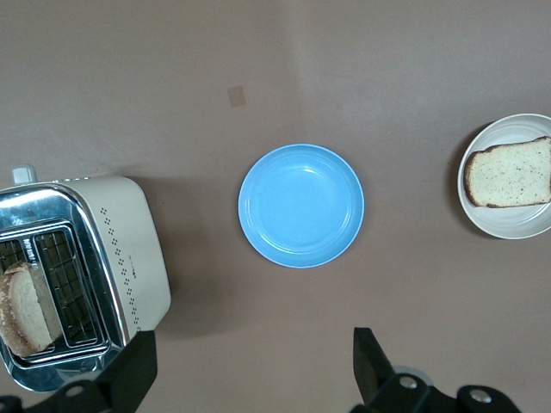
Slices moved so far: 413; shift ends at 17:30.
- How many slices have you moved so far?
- I've moved 413 slices so far.
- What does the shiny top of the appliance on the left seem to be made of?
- It seems to be made of polished metal.
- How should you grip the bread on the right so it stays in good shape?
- Gently, without squeezing
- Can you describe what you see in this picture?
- A toaster with a slice of bread in it, an empty blue plate and a white plate holding another slice are on a plain, light surface, with my dark gripper fingers at the bottom edge.
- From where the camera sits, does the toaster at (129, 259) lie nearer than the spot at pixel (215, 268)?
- yes
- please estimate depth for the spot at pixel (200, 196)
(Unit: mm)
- 548 millimetres
